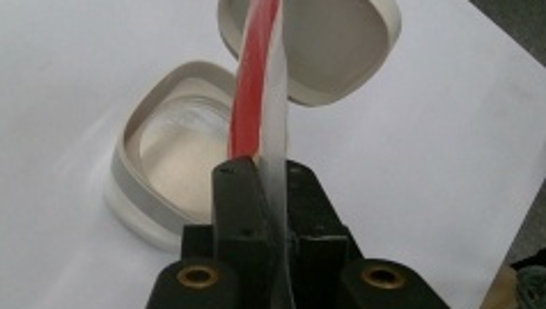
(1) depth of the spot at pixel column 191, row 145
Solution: 13.3in
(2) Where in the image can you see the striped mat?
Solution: no striped mat visible
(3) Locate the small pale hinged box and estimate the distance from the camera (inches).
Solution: column 166, row 161, 12.9in
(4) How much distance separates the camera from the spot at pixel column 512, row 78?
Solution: 18.0in
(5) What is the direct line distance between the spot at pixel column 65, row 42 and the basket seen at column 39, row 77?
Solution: no basket visible
